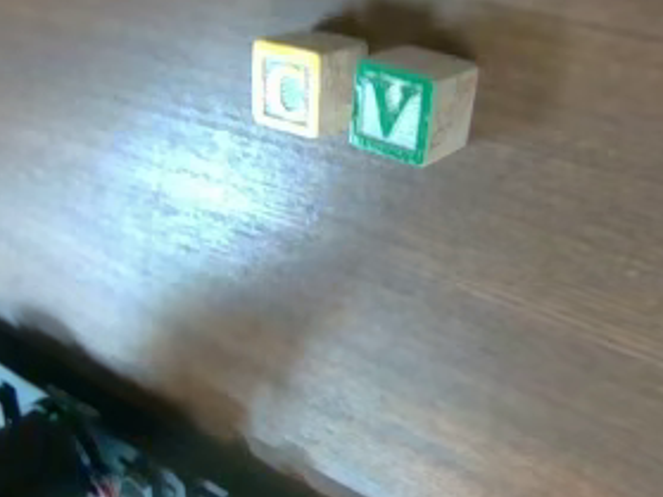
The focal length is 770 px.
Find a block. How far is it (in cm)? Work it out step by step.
Position in the image: (414, 84)
Edge pixels: (358, 97), (470, 115)
Apparent size = sqrt((470 - 358)^2 + (115 - 97)^2) = 113 px
Physical size ≈ 3.8 cm
Depth = focal length * physical size / apparent size = 770 * 3.8 / 113 = 25.9 cm
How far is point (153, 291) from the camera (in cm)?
41.2
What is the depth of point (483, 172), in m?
0.27
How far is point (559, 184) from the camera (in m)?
0.26
